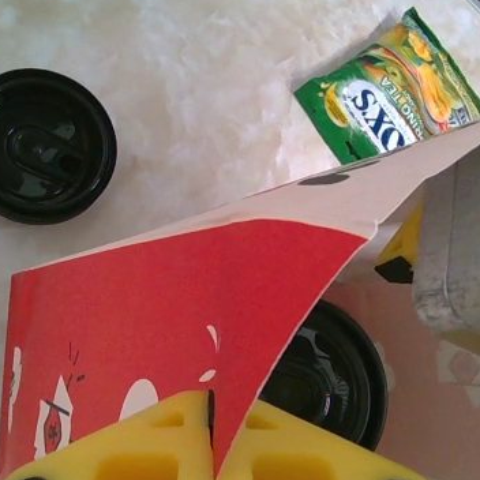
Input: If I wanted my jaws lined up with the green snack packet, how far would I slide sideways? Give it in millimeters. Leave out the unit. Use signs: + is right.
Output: 154
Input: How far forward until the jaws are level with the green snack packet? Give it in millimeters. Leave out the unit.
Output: 375
